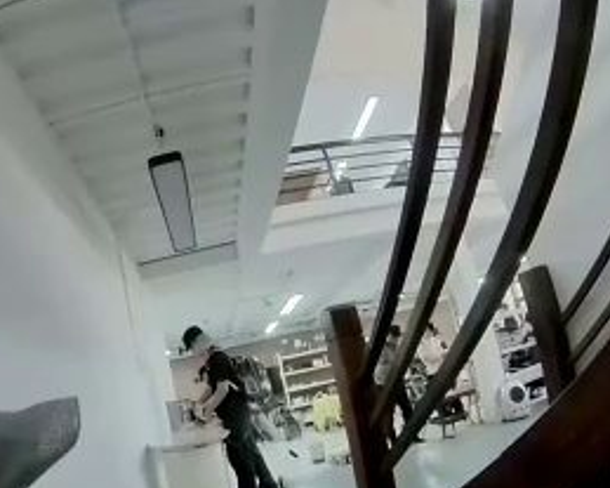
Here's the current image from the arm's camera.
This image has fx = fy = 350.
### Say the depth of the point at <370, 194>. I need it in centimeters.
446.1 centimeters

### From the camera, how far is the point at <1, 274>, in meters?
0.835 meters

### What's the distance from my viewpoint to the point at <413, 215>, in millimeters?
1179 millimeters

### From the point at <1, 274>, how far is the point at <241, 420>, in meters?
2.235 meters

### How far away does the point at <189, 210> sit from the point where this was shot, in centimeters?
241.4 centimeters

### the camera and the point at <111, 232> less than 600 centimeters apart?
Yes

